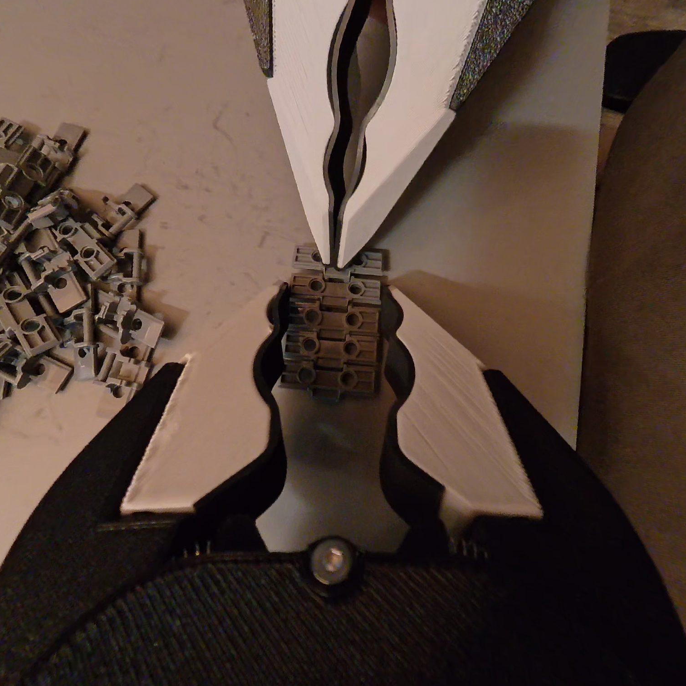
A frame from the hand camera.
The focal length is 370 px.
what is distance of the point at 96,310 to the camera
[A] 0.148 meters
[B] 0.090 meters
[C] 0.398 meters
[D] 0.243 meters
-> [A] 0.148 meters
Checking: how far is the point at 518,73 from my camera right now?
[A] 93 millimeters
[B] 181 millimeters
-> [B] 181 millimeters
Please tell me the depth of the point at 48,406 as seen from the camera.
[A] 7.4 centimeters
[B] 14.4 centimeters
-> [B] 14.4 centimeters
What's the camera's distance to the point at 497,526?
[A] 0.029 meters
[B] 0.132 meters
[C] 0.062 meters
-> [C] 0.062 meters
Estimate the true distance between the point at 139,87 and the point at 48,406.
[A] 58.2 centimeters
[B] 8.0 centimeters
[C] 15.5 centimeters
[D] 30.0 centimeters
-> [C] 15.5 centimeters
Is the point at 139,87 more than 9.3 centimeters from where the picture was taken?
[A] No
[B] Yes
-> [B] Yes
